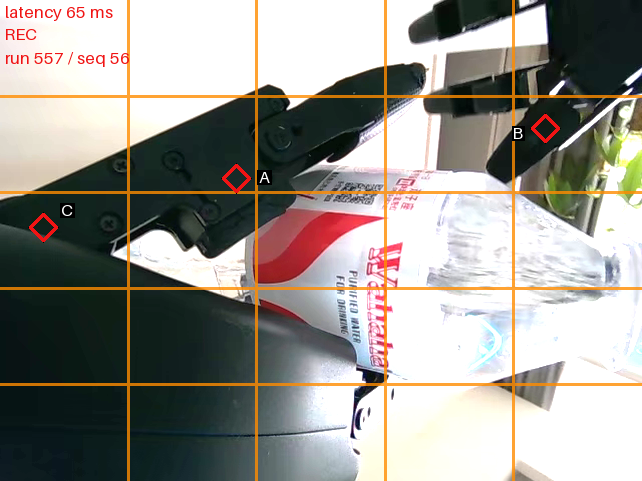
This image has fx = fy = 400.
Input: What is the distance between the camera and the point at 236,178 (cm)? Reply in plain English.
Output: Its depth is about 8 centimeters.
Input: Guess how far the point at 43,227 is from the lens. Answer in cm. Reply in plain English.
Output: Its depth is about 6 centimeters.
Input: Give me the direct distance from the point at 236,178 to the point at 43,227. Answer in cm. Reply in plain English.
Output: About 3 centimeters.
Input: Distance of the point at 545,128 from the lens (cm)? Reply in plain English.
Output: Close to 19 centimeters.
